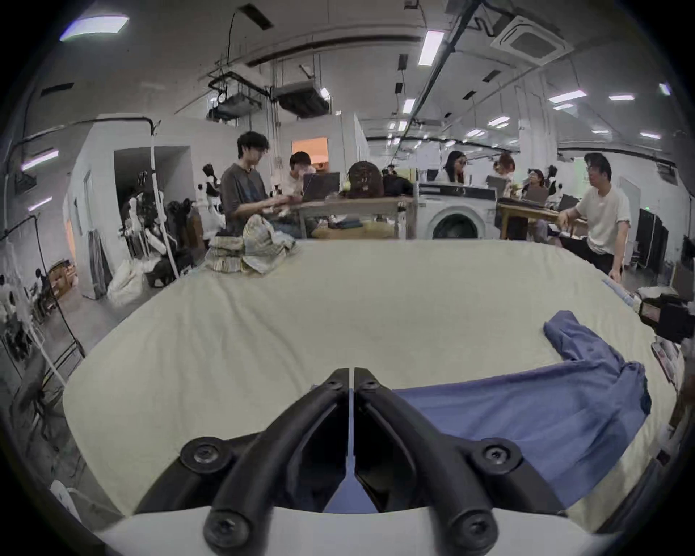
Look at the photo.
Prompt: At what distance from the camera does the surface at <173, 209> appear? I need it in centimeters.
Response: 309.7

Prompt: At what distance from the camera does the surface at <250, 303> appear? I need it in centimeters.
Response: 46.3

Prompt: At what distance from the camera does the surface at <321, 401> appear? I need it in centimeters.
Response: 7.7

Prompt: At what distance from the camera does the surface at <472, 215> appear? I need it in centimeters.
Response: 118.5

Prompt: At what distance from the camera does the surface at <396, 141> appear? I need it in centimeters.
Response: 602.8

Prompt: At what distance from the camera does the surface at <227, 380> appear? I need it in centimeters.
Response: 26.4

